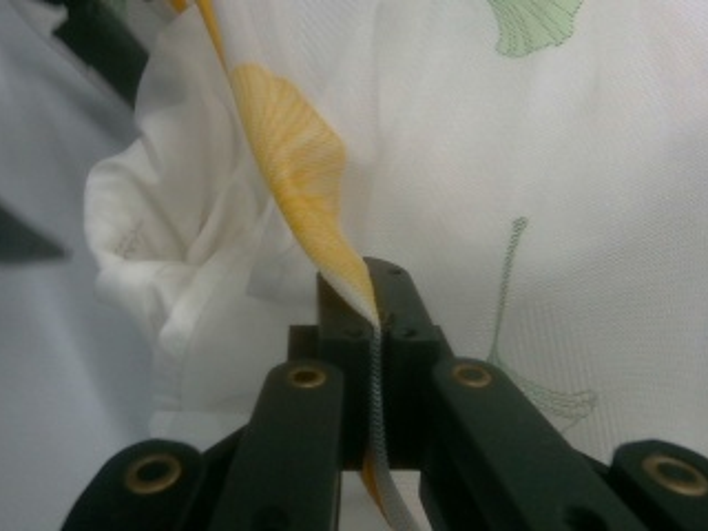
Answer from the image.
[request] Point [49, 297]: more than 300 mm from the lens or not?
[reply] No.
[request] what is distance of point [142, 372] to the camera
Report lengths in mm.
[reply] I'd estimate 183 mm.
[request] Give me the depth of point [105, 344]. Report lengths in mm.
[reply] 184 mm from the camera.
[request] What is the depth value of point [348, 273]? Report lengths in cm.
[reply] Roughly 9.2 cm.
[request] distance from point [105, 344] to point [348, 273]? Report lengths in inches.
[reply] Just about 5.4 in.
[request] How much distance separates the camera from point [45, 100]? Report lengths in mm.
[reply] Around 227 mm.
